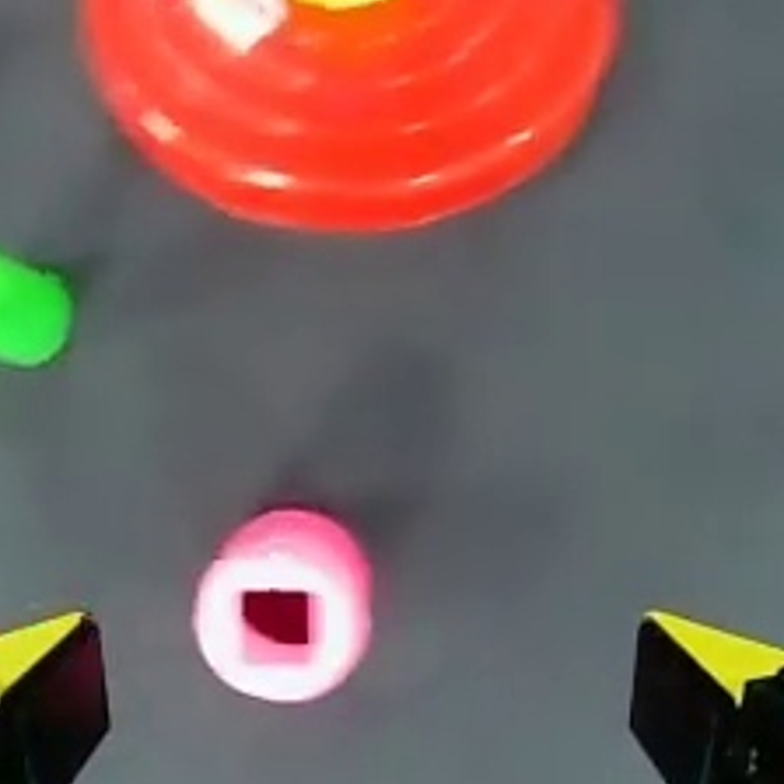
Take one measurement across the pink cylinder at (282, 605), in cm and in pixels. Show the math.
True size: about 3.5 cm
Opposite edges: (197, 605), (369, 605)
Size in pixels = 369 - 197 = 172 px
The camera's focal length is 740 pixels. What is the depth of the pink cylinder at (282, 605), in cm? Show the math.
Distance from the camera = focal length * true size / size in pixels = 740 * 3.5 / 172 = 15.1 cm
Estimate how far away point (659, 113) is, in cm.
21.6
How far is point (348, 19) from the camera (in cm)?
19.3
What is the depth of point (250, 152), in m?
0.189
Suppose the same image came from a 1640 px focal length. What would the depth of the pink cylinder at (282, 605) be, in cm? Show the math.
Distance from the camera = focal length * true size / size in pixels = 1640 * 3.5 / 172 = 33.4 cm
